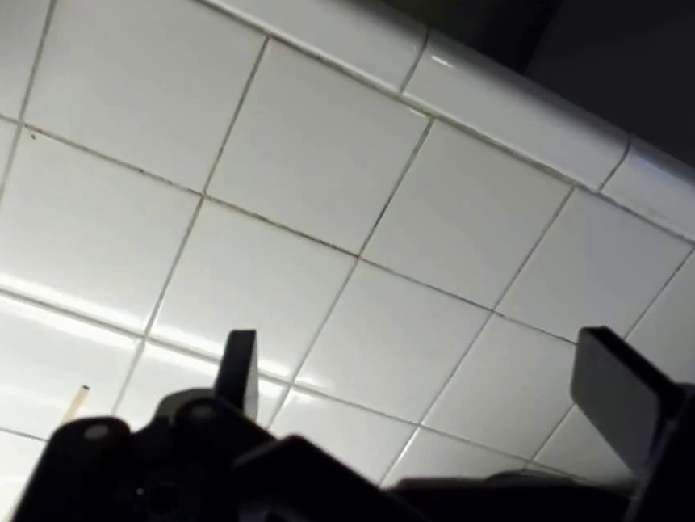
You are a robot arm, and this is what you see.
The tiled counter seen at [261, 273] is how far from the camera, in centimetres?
~39.9 centimetres
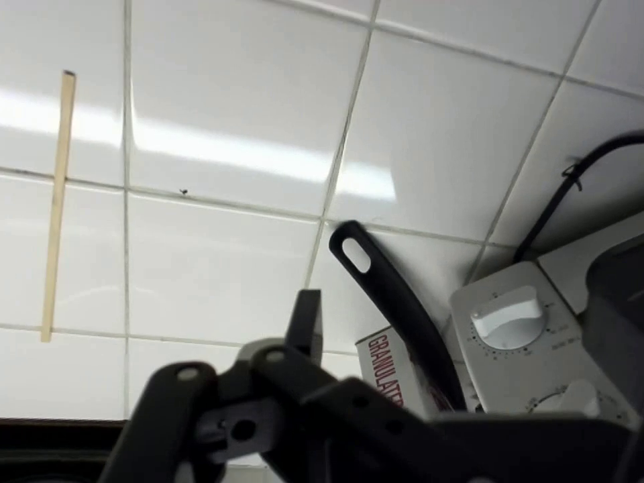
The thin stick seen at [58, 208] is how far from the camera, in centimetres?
~29.8 centimetres
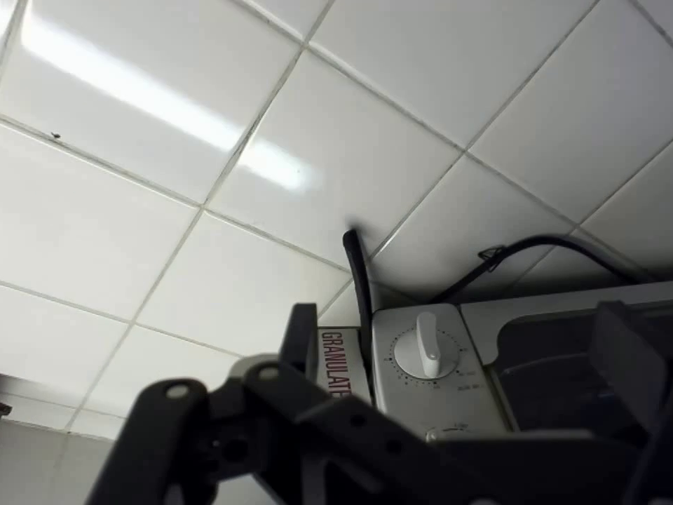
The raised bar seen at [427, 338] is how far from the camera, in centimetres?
~30.4 centimetres
